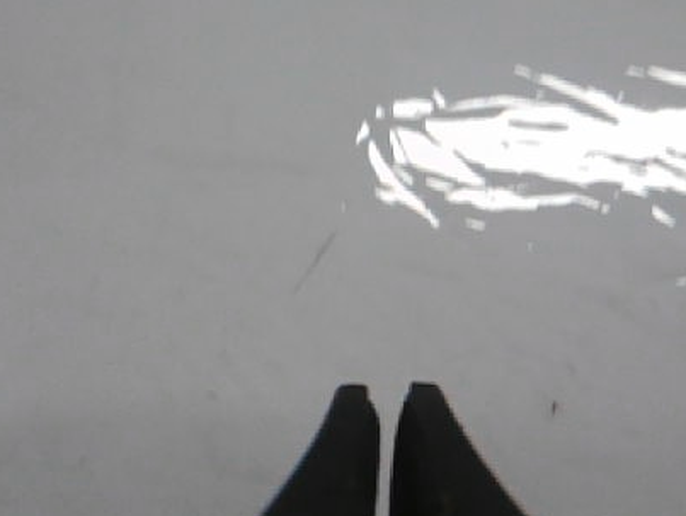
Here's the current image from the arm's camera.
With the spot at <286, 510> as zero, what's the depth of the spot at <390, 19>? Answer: approx. 14.4 centimeters
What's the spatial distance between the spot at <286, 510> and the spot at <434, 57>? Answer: approx. 16.4 centimeters
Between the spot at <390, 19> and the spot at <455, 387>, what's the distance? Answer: approx. 10.1 centimeters
